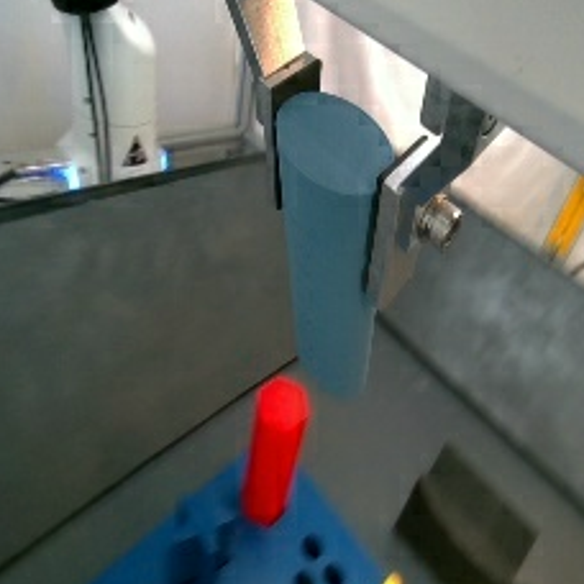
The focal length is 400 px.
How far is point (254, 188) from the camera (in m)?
0.531
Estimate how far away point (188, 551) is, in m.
0.294
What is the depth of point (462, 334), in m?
0.618
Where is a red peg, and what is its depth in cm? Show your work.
Position in the image: (280, 452)
Opposite edges: (252, 445), (299, 457)
Apparent size = sqrt((299 - 252)**2 + (457 - 445)**2) = 49 px
Real size ~ 3.9 cm
Distance from the camera = focal length * real size / apparent size = 400 * 3.9 / 49 = 31.8 cm
